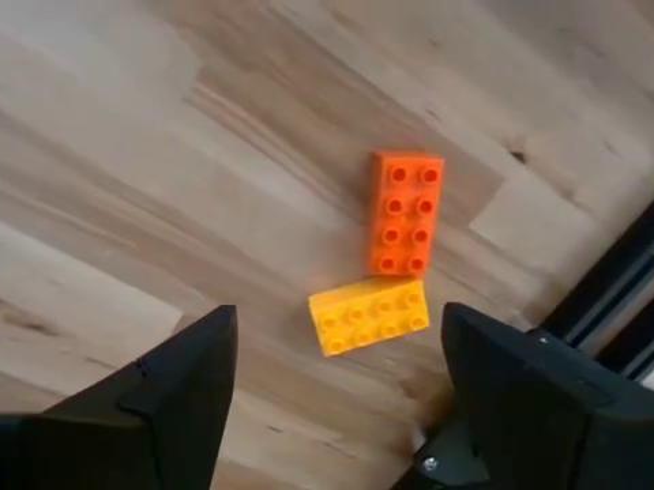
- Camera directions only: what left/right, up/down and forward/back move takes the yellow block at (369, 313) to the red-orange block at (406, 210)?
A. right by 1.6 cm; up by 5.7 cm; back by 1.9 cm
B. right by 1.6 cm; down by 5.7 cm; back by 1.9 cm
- A
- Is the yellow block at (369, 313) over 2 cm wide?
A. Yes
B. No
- A
